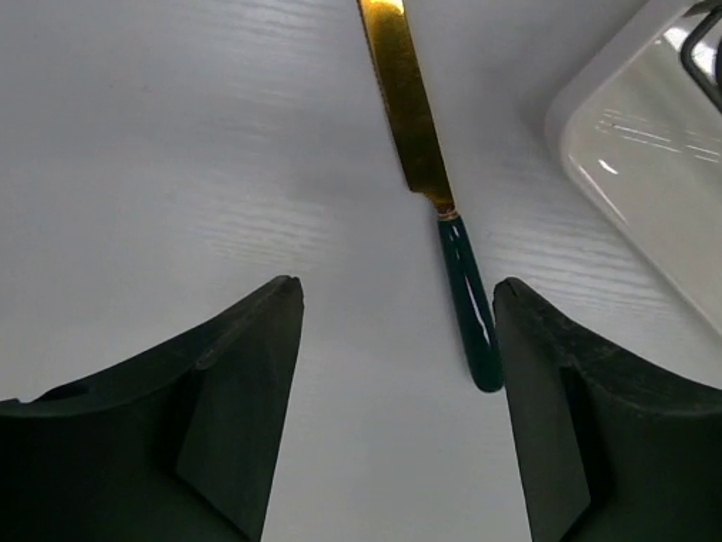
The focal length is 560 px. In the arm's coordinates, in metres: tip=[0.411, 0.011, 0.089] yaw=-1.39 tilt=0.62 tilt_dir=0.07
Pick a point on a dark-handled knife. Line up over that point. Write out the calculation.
Dark-handled knife: at (384, 22)
Spot straight below the gripper: (390, 218)
Gap right in the picture: about -0.001 m
Gap up in the picture: about 0.070 m
Picture right, in the arm's axes = (cos(yaw), sin(yaw)) = (cos(-1.39), sin(-1.39)) = (0.180, -0.984)
Picture up, in the arm's axes = (-sin(yaw), cos(yaw)) = (0.984, 0.180)
Move = gap right * picture right + gap up * picture up = -0.001 * (0.180, -0.984) + 0.070 * (0.984, 0.180) = (0.069, 0.014) m
Goal = tip + move = (0.411, 0.011) + (0.069, 0.014) = (0.480, 0.025) m
Distance to move = sqrt(0.069^2 + 0.014^2) = 0.070 m
Already lined up (within 0.02 m)? 0.070 >= 0.02, so no
